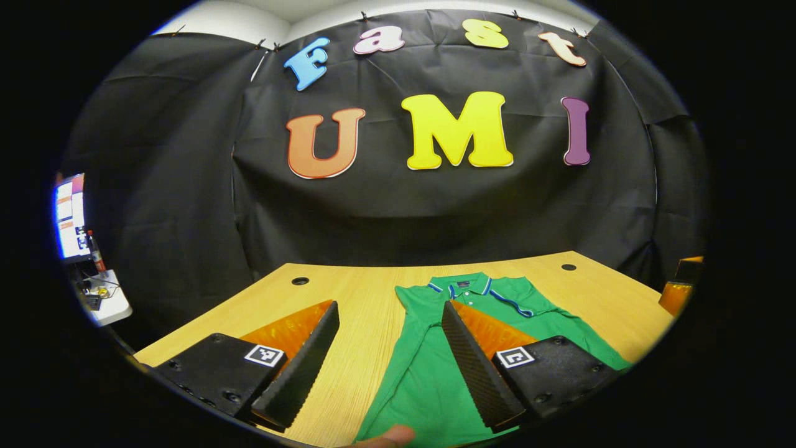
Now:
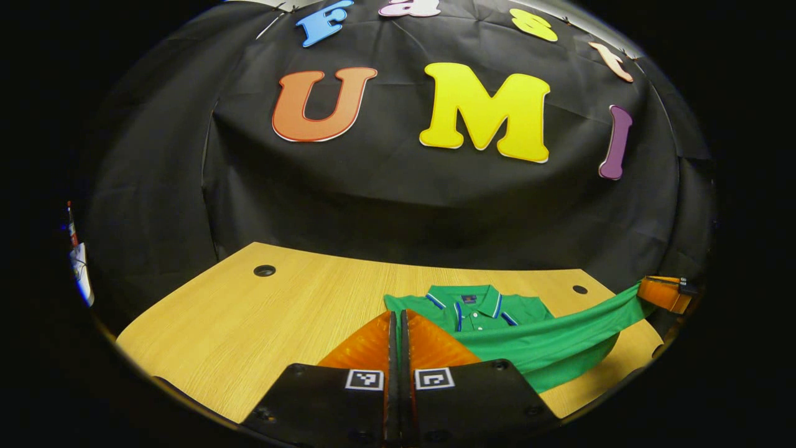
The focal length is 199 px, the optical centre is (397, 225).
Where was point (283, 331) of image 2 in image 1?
hidden
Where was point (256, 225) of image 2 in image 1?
[285, 250]
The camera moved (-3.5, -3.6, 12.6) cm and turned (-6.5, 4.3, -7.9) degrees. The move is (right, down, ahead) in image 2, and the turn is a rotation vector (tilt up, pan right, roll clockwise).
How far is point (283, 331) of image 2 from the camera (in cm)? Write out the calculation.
Same point in image 1: hidden, so can't triangulate
Depth by eye ~ 24.4 cm
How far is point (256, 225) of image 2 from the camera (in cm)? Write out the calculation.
Same point in image 1: (285, 250)
Lens distortion: too large to triangulate
Depth by eye ~ 51.0 cm
